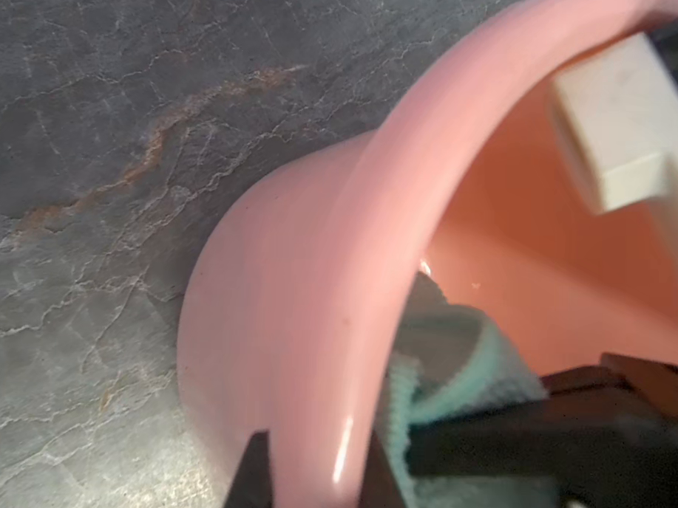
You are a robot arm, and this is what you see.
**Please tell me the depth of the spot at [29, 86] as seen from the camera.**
22.4 cm.

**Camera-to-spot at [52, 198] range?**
23.1 cm.

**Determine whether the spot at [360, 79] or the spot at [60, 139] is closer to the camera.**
The spot at [60, 139].

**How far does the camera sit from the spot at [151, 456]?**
25.4 cm.

